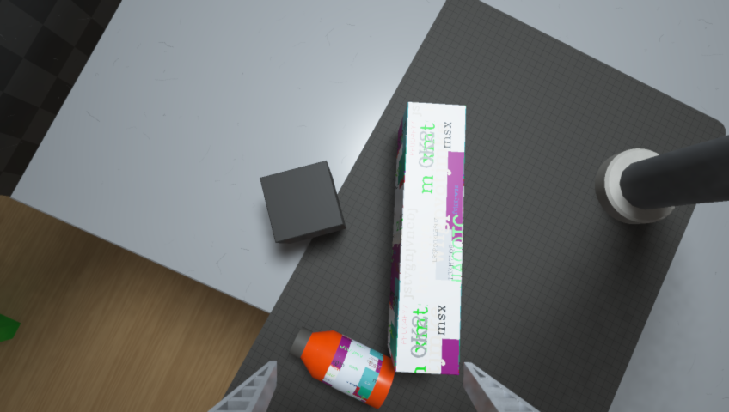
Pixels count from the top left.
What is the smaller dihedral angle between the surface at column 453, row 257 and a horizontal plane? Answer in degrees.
0°

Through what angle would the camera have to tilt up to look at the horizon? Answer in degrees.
83°

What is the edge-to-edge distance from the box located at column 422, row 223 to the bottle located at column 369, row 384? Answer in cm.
0.6 cm

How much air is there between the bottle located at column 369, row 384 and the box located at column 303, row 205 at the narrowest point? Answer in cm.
9.2 cm

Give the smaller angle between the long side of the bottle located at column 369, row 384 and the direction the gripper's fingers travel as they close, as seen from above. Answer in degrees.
24°

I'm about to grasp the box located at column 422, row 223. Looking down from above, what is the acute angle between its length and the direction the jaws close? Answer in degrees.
88°

